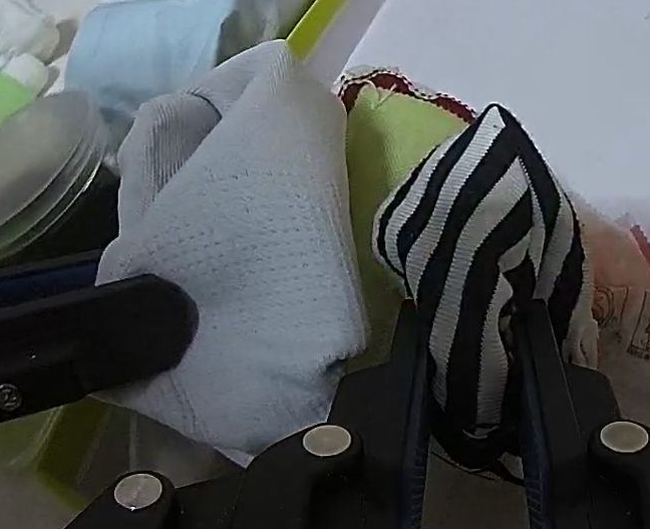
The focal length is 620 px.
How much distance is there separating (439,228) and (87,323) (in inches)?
2.59

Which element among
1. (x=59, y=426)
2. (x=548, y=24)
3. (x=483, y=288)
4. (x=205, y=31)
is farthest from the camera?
(x=548, y=24)

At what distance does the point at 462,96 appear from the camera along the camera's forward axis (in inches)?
8.70

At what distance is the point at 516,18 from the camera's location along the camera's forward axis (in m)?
0.241

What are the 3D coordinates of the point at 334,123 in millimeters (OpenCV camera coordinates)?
(2, -29, 125)

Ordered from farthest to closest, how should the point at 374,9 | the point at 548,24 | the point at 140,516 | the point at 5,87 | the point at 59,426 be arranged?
the point at 5,87 > the point at 374,9 > the point at 548,24 > the point at 59,426 > the point at 140,516

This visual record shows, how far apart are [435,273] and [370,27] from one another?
0.193 meters

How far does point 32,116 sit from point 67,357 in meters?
0.139

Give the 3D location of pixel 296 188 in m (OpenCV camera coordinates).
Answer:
(-0.005, -0.014, 0.115)

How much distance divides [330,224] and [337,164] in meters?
0.013

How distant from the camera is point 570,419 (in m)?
0.083

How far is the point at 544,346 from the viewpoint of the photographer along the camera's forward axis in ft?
0.318

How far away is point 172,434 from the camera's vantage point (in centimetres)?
17.4

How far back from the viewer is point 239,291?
116 millimetres

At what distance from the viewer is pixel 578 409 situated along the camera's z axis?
3.33 inches

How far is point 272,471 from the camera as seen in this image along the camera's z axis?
0.080 m

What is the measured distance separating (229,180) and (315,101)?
0.087ft

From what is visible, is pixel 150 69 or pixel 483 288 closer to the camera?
pixel 483 288

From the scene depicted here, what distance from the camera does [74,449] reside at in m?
0.154

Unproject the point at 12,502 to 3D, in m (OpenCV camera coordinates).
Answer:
(-0.109, 0.083, 0.180)

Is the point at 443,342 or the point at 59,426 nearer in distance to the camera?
the point at 443,342

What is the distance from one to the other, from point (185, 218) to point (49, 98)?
0.127 meters

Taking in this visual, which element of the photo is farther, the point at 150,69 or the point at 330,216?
the point at 150,69
